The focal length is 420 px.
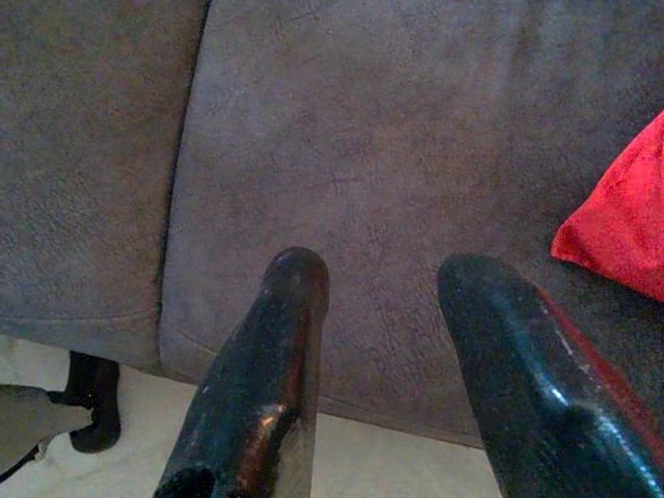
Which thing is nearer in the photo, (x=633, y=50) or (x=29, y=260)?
(x=633, y=50)

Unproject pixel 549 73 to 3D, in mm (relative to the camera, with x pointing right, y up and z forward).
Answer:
(115, 90, 215)

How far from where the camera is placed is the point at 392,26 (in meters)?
0.225

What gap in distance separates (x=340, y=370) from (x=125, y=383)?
56.7 centimetres

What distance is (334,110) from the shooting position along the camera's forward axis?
0.755 feet

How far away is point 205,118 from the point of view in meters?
0.246

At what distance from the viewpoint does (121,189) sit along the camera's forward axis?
25.2 centimetres

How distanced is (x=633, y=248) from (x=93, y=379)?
740 millimetres

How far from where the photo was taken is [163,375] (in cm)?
32.0

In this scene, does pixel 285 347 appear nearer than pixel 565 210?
Yes

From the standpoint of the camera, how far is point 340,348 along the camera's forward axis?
246 mm

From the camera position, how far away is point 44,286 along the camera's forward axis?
0.856ft

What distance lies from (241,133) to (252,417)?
0.691 feet

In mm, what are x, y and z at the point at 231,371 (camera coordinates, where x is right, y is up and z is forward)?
(-14, -19, 62)

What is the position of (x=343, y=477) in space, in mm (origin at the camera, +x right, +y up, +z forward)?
(24, -358, 643)

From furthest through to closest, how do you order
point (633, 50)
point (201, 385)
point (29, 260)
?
point (29, 260), point (633, 50), point (201, 385)

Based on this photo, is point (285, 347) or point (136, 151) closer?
point (285, 347)

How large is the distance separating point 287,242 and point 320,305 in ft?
0.524

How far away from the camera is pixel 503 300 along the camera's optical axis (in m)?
0.072

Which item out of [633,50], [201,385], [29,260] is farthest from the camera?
[29,260]

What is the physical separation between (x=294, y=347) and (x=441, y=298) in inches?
2.09

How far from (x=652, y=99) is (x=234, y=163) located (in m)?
0.225

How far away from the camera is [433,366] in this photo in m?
0.240
